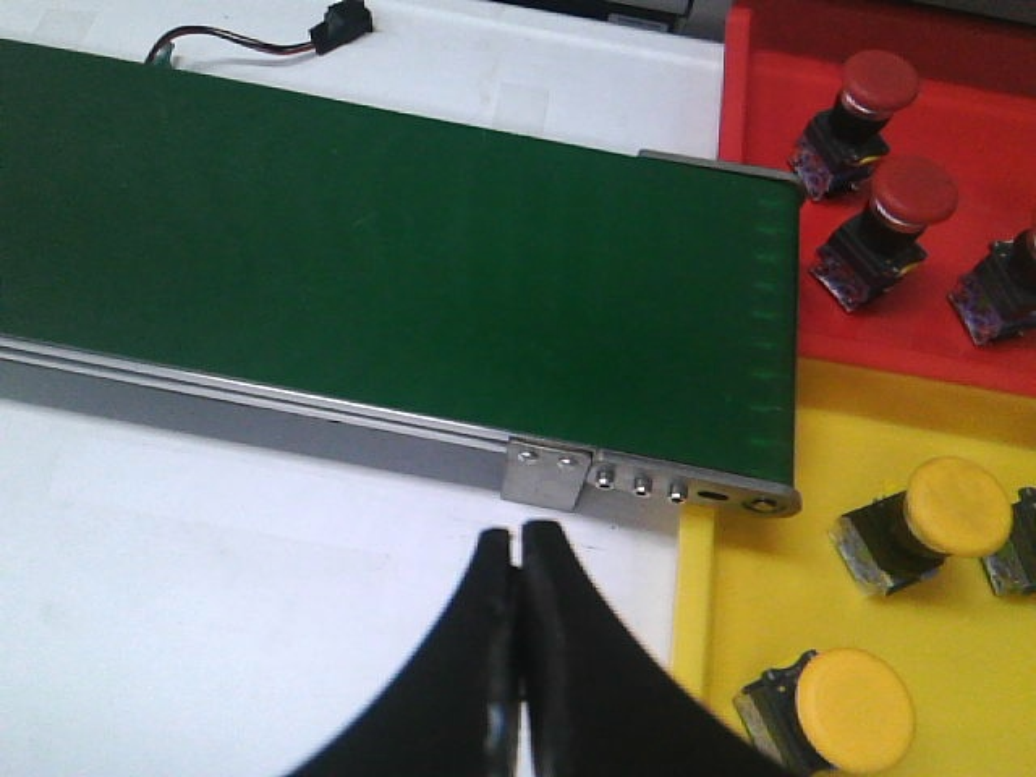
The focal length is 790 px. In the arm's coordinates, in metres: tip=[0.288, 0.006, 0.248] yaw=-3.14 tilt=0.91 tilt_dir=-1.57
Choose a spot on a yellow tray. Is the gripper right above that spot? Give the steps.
Yellow tray: pixel (713, 649)
Going straight down, the gripper lands at: (530, 758)
Error right in the picture: about 0.077 m
Error up in the picture: about 0.039 m
Picture right, in the arm's axes = (cos(yaw), sin(yaw)) = (cos(-3.14), sin(-3.14)) = (-1.000, -0.002)
Picture up, in the arm's axes = (-sin(yaw), cos(yaw)) = (0.002, -1.000)
Move = error right * picture right + error up * picture up = 0.077 * (-1.000, -0.002) + 0.039 * (0.002, -1.000) = (-0.077, -0.039) m
New position = tip + move = (0.288, 0.006) + (-0.077, -0.039) = (0.211, -0.033) m
Length of the move = sqrt((-0.077)^2 + (-0.039)^2) = 0.086 m
Lined up (within 0.02 m)? 0.086 >= 0.02, so no
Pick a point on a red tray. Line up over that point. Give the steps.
Red tray: pixel (761, 97)
Going straight down, the gripper lands at: (530, 758)
Error right in the picture: about 0.153 m
Error up in the picture: about 0.360 m
Picture right, in the arm's axes = (cos(yaw), sin(yaw)) = (cos(-3.14), sin(-3.14)) = (-1.000, -0.002)
Picture up, in the arm's axes = (-sin(yaw), cos(yaw)) = (0.002, -1.000)
Move = error right * picture right + error up * picture up = 0.153 * (-1.000, -0.002) + 0.360 * (0.002, -1.000) = (-0.152, -0.360) m
New position = tip + move = (0.288, 0.006) + (-0.152, -0.360) = (0.136, -0.354) m
Length of the move = sqrt((-0.152)^2 + (-0.360)^2) = 0.391 m
Already lined up (within 0.02 m)? 0.391 >= 0.02, so no
